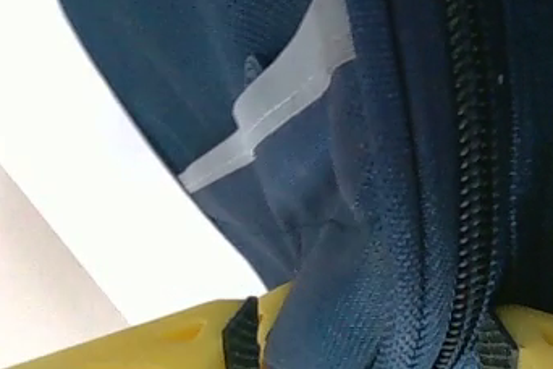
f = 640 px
Q1. Depth of the student bag at <384, 313> from the viewer? Tell me briefly.
A1. Maybe 3.5 inches.

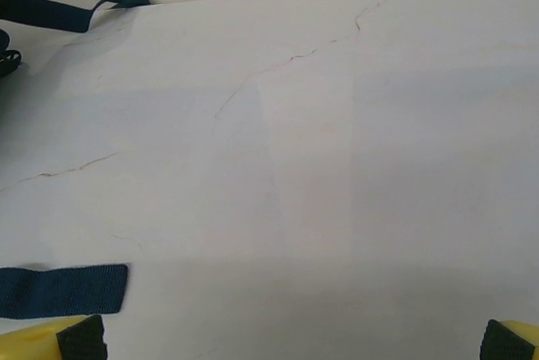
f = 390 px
Q2. Depth of the loose strap at <49, 290> from the viewer? Tell me briefly.
A2. Maybe 7.3 inches.

